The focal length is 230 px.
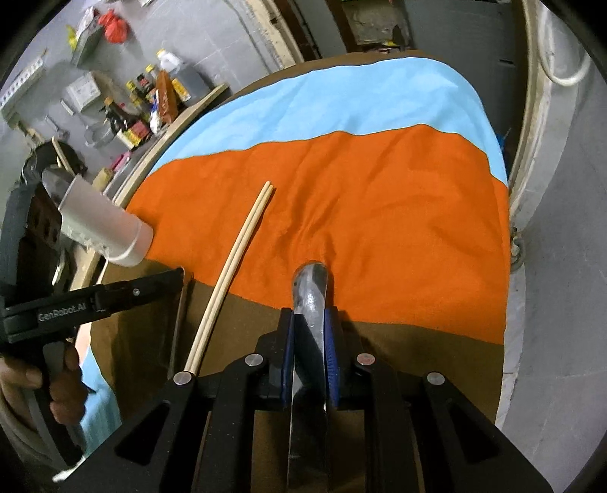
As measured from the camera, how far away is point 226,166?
9.23 inches

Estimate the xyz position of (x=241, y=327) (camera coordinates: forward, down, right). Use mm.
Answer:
(136, 44, -40)

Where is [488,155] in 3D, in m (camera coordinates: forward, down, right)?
(0.147, -0.090, 0.165)

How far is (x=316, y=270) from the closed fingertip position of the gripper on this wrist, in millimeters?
29

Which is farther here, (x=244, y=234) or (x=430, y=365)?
(x=244, y=234)

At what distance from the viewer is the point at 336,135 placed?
18.6 cm

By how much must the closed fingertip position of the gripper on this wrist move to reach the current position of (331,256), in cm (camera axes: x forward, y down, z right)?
(1.2, -3.6, 1.5)

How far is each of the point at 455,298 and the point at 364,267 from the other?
5.5cm

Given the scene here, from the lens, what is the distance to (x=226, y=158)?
0.798ft

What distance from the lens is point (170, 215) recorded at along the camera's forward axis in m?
0.242

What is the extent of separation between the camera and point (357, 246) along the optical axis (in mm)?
137

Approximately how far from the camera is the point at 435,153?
14.2cm

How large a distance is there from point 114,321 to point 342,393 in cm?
28.0

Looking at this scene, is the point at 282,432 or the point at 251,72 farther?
the point at 251,72

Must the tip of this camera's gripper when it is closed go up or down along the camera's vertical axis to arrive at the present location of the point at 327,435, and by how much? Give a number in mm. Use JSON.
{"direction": "down", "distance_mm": 48}

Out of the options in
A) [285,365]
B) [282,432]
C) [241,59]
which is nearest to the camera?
[285,365]

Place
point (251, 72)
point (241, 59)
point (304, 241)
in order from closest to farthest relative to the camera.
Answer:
point (304, 241) < point (241, 59) < point (251, 72)

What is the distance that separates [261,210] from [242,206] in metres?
0.025

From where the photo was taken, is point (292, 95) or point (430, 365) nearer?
point (430, 365)

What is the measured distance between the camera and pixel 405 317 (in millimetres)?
108

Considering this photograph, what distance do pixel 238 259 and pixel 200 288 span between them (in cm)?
4.1

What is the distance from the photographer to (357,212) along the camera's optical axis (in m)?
0.148

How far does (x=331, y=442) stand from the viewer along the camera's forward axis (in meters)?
0.086

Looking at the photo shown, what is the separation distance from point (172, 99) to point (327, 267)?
31.03 inches

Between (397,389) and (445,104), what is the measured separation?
0.228 metres

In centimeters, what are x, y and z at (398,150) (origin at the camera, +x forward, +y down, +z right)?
(15.5, -8.0, 7.1)

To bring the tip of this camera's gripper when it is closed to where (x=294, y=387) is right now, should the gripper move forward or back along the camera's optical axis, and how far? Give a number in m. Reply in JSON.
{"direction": "back", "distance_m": 0.028}
